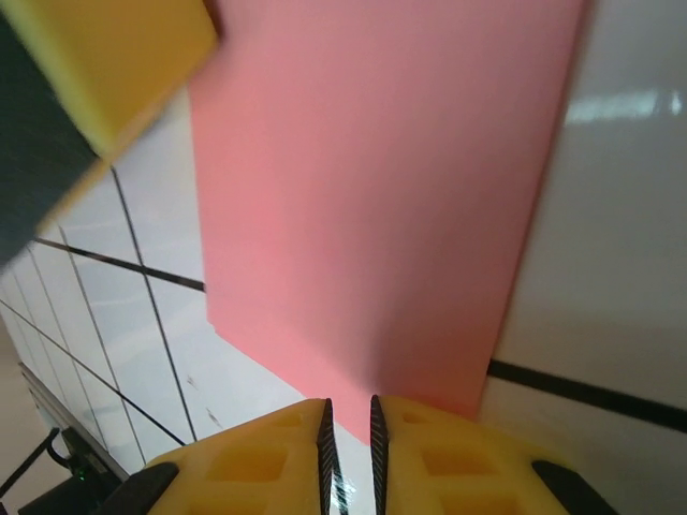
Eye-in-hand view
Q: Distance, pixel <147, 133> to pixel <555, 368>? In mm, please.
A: 133 millimetres
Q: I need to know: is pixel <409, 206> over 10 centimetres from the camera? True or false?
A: False
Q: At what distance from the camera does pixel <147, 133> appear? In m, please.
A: 0.136 metres
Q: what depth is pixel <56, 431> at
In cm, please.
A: 45.0 centimetres
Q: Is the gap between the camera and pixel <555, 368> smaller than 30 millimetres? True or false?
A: False
